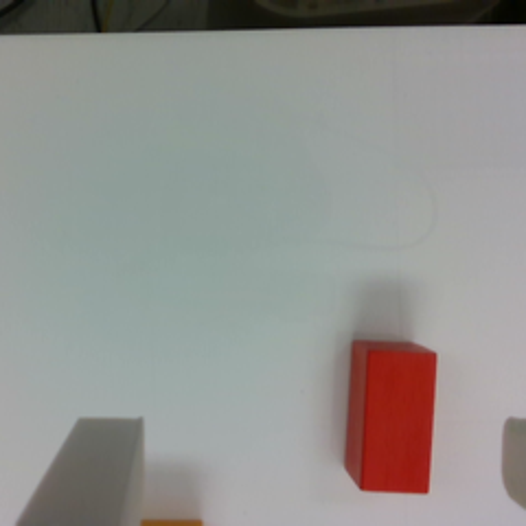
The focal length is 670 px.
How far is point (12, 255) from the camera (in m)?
0.305
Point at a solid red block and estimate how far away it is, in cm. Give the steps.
Pixel: (393, 373)
Opposite edges: (348, 414), (433, 419)
Apparent size = √((433 − 348)² + (419 − 414)²) = 85 px
True size ≈ 3.5 cm
Depth = focal length × true size / apparent size = 670 × 3.5 / 85 = 27.6 cm
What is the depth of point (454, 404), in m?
0.305
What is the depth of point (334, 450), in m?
0.305
